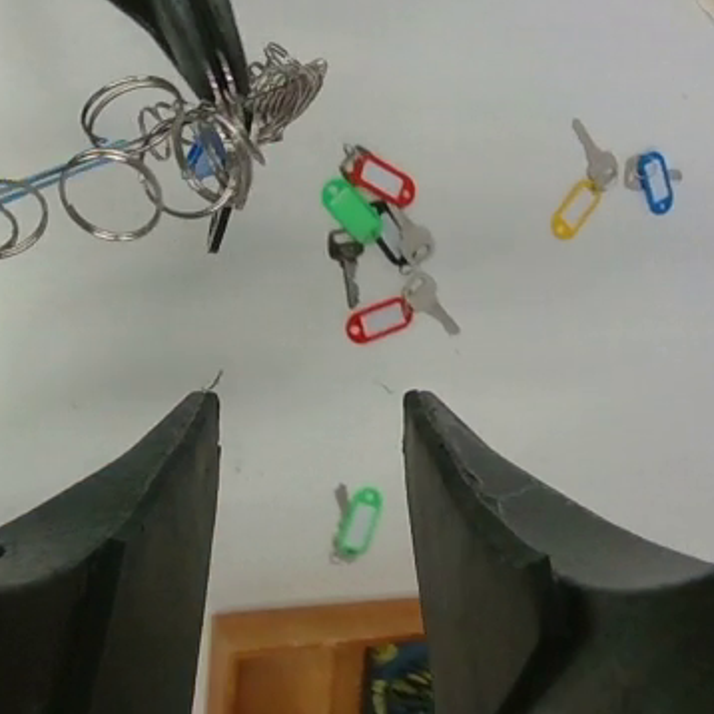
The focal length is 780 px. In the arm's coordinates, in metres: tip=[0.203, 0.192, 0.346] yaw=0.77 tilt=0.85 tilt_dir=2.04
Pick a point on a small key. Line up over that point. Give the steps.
Small key: pixel (417, 290)
Where the gripper would land: (140, 300)
Offset right in the picture ≈ 0.185 m
Offset up in the picture ≈ 0.002 m
Picture right, in the arm's axes = (cos(yaw), sin(yaw)) = (cos(0.77), sin(0.77)) = (0.718, 0.696)
Picture up, in the arm's axes = (-sin(yaw), cos(yaw)) = (-0.696, 0.718)
Move = offset right · picture right + offset up · picture up = 0.185 · (0.718, 0.696) + 0.002 · (-0.696, 0.718) = (0.131, 0.130) m
Goal = tip + move = (0.203, 0.192) + (0.131, 0.130) = (0.334, 0.322) m
Distance to move = √(0.131² + 0.130²) = 0.185 m
Already lined up (within 0.02 m)? 0.185 ≥ 0.02, so no
